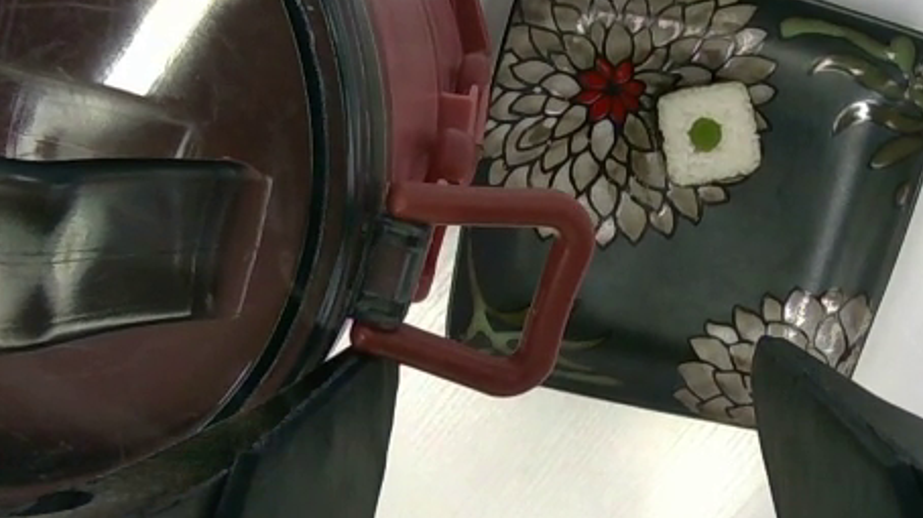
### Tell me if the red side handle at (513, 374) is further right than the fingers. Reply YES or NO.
NO

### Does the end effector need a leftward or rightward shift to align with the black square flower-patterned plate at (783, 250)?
Right

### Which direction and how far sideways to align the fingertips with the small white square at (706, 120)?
5.5 centimetres right

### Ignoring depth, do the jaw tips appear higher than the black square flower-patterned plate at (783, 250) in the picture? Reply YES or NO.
NO

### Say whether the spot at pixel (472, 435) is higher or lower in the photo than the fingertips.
Lower

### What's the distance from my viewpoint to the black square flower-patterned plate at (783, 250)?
~37.3 centimetres

